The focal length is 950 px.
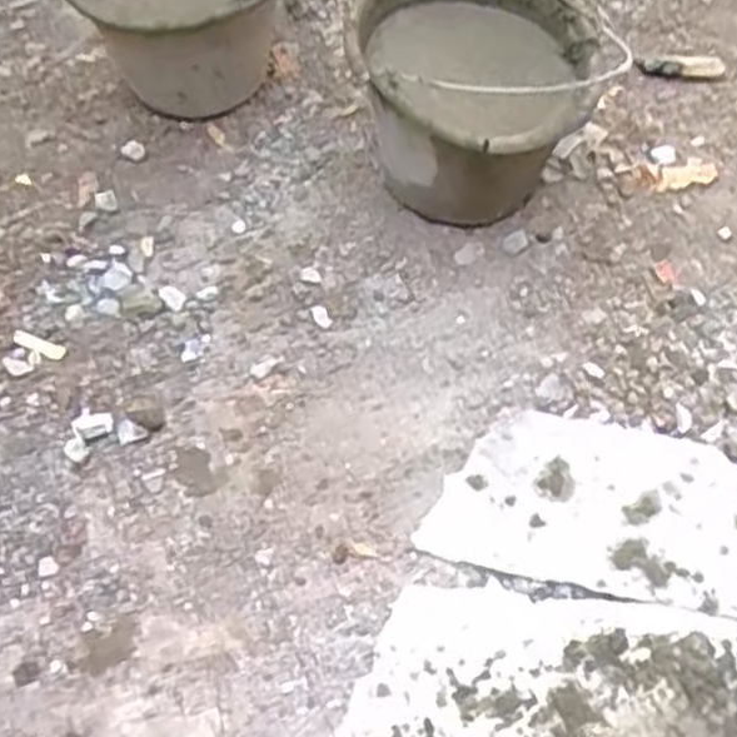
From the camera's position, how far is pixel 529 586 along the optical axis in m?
0.94

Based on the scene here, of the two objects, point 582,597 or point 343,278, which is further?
point 343,278

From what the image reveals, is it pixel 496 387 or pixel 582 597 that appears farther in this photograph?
pixel 496 387

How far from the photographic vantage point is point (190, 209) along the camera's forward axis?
4.148ft

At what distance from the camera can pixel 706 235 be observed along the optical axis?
1213 millimetres

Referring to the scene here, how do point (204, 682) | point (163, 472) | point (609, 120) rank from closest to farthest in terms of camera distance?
point (204, 682), point (163, 472), point (609, 120)

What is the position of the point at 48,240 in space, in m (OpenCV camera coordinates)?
(-0.401, -0.160, 1.191)

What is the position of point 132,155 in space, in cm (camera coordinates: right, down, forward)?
(-32.4, -29.2, 129.7)

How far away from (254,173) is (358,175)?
0.14m

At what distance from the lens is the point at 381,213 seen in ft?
4.04

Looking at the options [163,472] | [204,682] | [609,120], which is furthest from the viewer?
[609,120]

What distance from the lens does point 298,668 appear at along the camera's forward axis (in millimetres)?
917

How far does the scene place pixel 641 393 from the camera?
1.07m

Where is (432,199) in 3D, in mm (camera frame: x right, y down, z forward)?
(80, -212, 1184)

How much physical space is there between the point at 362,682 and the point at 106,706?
239mm

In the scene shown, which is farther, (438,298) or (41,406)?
(438,298)

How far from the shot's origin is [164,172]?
129.1 cm

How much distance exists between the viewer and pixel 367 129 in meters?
1.31

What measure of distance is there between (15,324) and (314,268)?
36.2 centimetres

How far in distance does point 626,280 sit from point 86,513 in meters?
0.69

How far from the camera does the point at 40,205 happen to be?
1.24m

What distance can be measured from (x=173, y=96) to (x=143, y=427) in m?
0.54

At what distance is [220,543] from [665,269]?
636 millimetres
